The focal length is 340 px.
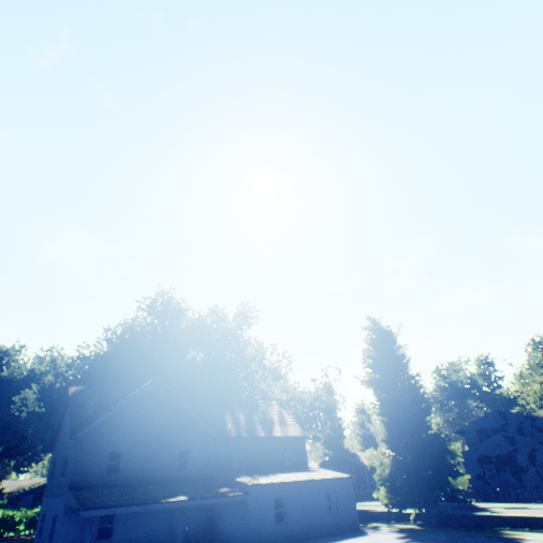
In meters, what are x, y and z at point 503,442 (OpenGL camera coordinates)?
(26.72, -20.21, -40.25)

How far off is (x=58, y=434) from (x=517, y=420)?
56.2 metres

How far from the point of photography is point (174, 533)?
894 inches

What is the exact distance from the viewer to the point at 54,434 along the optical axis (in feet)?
91.7

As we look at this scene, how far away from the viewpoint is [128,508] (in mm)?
17724

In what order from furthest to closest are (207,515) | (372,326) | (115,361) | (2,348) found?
(2,348), (115,361), (372,326), (207,515)

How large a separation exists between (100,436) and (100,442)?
407 millimetres

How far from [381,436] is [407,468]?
2697 millimetres

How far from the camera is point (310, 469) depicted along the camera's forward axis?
96.5 ft

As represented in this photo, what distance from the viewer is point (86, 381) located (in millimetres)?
37870

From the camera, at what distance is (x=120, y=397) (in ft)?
92.1

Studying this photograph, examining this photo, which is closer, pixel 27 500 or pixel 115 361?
pixel 115 361

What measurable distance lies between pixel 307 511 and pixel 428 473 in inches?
356

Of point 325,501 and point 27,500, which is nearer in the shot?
point 325,501

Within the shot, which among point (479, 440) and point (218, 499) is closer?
point (218, 499)

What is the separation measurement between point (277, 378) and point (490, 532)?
4926 cm

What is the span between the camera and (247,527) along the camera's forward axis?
836 inches

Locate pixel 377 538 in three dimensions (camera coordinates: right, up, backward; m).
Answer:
(6.65, -17.14, -21.54)

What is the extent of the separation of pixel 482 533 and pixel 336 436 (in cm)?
5084

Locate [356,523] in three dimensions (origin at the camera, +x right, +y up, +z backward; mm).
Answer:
(6499, -19650, -26120)

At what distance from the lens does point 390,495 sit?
25.1 m

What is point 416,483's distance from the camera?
976 inches

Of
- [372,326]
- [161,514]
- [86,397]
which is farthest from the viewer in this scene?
[372,326]
